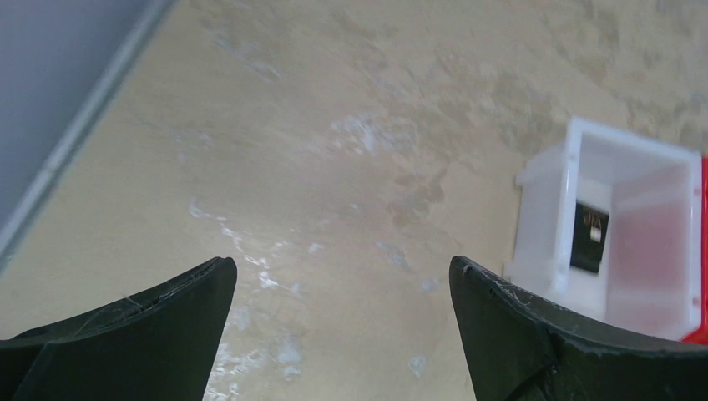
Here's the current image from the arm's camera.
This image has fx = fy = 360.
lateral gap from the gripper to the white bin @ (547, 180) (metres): right 0.17
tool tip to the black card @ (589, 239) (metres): 0.30
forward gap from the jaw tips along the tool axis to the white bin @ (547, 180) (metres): 0.14
